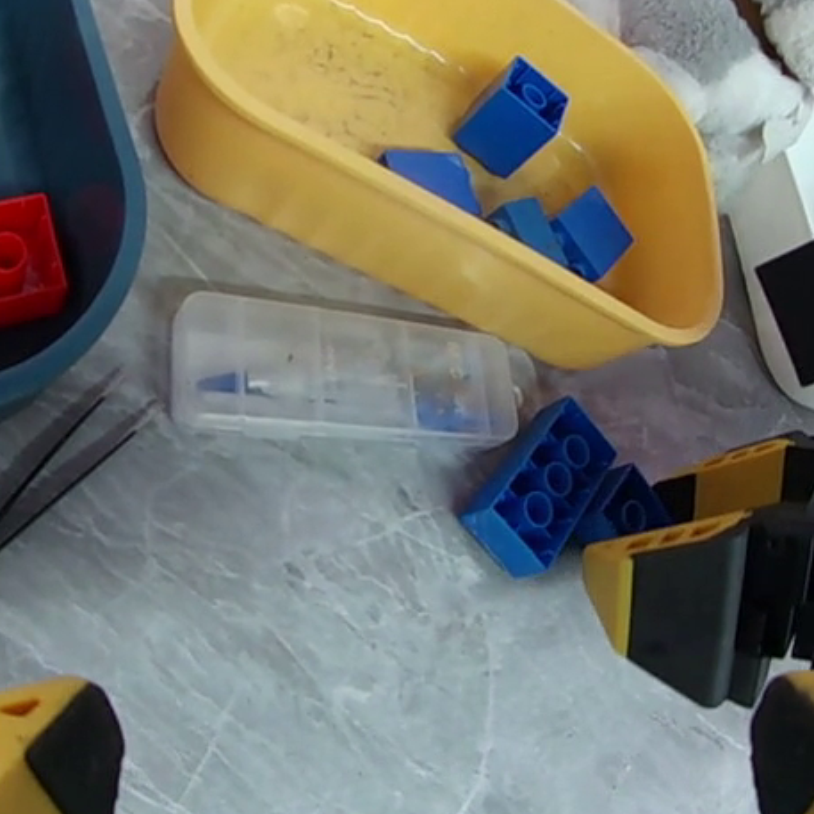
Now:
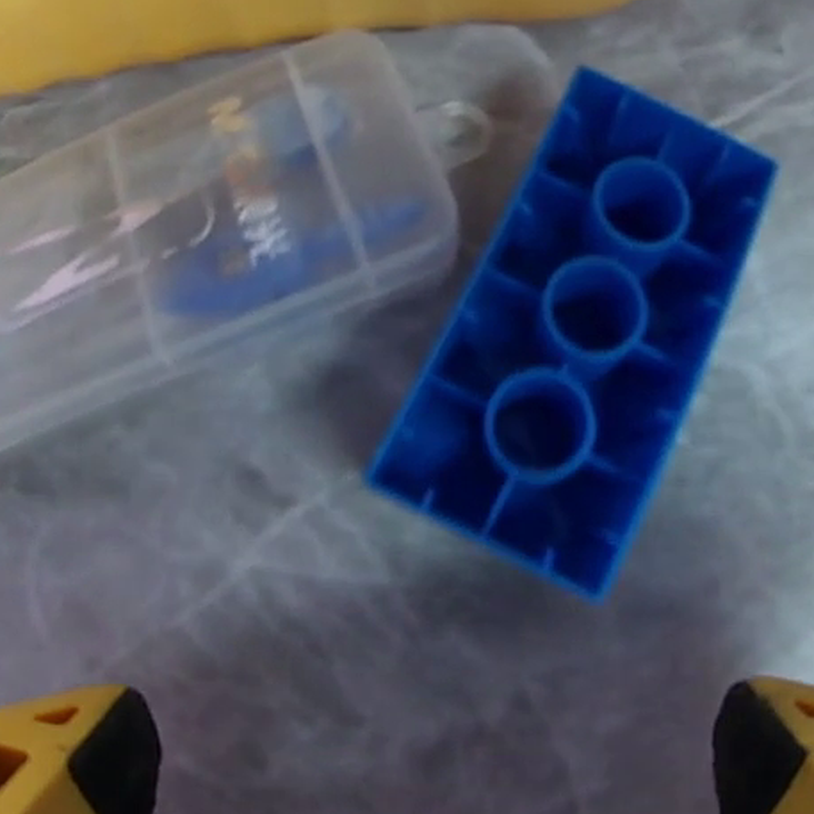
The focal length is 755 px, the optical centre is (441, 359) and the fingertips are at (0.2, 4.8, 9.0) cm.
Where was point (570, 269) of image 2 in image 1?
[554, 464]
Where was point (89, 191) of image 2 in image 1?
[394, 347]
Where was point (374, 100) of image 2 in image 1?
[497, 370]
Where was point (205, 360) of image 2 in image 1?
[415, 440]
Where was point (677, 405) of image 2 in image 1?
[574, 519]
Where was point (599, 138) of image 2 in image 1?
[567, 424]
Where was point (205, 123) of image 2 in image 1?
[442, 346]
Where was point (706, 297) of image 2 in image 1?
[585, 489]
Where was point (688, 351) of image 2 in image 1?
[580, 504]
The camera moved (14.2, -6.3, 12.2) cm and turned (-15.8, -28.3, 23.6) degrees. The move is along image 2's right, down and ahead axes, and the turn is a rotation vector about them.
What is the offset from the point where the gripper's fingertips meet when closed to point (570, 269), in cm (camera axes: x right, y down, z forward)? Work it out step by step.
Match in image 1: (554, 464)
Lens distortion: small
Without the rotation = (554, 464) rotated by (15.8, 28.3, -23.6) degrees = (996, 96)
Disparity in x = 996 - 570 = 426 px
Pixels from centre = 996 - 441 = 555 px
Depth = (focal length * move right - pixels from centre * move ahead) / disparity = (755 * 14.2 - 555 * 12.2) / 426 = (10721 - 6771) / 426 = 3950 / 426 = 9.3 cm
Right of the camera = (x - centre x) * depth / focal length = (570 - 441) * 9.3 / 755 = 1.6 cm
Down from the camera = (y - centre y) * depth / focal length = (269 - 359) * 9.3 / 755 = -1.1 cm
Offset = (right, down, depth) - fingertips = (1.6, -1.1, 9.3) - (0.2, 4.8, 9.0) = (1.4, -5.9, 0.3) cm
Between the fingers? no
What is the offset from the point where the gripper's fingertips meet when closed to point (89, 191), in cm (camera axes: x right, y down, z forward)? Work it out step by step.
Match in image 1: (394, 347)
Lens distortion: small
Without the rotation = (394, 347) rotated by (15.8, 28.3, -23.6) degrees = (737, 61)
Disparity in x = 737 - 89 = 648 px
Pixels from centre = 737 - 441 = 296 px
Depth = (focal length * move right - pixels from centre * move ahead) / disparity = (755 * 14.2 - 296 * 12.2) / 648 = (10721 - 3611.2) / 648 = 7109.8 / 648 = 11.0 cm
Right of the camera ~ -5.8 cm
Down from the camera ~ -2.7 cm
Offset = (right, down, depth) - fingertips = (-5.8, -2.7, 11.0) - (0.2, 4.8, 9.0) = (-6.0, -7.5, 2.0) cm
Between the fingers? no
